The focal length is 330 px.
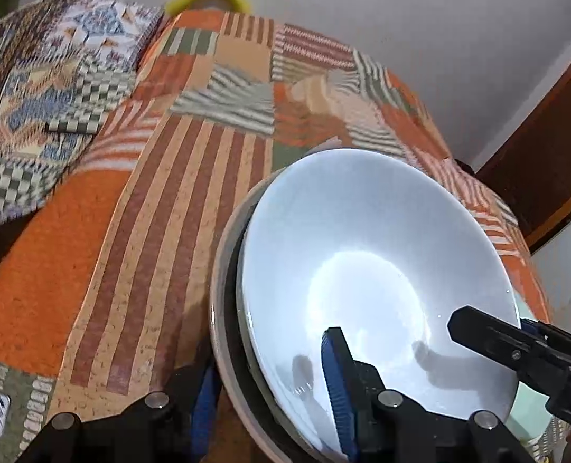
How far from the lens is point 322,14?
4.157ft

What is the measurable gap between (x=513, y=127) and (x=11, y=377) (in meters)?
2.736

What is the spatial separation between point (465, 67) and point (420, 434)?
6.973 ft

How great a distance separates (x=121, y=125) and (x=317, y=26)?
1.345 meters

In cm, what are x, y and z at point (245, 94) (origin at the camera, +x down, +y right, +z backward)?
(-20.4, -5.7, -44.8)

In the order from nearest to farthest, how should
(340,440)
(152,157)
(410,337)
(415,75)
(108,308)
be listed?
(340,440) < (410,337) < (108,308) < (152,157) < (415,75)

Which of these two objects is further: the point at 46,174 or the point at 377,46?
the point at 377,46

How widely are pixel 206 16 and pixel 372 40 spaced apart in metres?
1.118

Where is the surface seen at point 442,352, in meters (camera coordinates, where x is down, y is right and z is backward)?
(0.063, 0.084, -0.150)

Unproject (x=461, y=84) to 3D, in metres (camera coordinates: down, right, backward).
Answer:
(-0.945, 1.105, -1.671)

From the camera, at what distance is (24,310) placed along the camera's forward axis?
6.16 inches

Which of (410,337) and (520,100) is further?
(520,100)

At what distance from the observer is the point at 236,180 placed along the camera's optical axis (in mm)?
292

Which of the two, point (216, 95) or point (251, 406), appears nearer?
point (251, 406)

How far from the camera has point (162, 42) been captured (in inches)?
20.67

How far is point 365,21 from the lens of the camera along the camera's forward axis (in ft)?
4.318

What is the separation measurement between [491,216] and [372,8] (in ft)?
4.389

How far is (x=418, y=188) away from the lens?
6.37 inches

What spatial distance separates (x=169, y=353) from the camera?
17.0cm

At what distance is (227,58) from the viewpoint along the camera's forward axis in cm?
54.7

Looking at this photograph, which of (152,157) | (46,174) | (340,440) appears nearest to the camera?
(340,440)

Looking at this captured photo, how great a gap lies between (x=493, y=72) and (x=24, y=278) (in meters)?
2.353

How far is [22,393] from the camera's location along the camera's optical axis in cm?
12.0
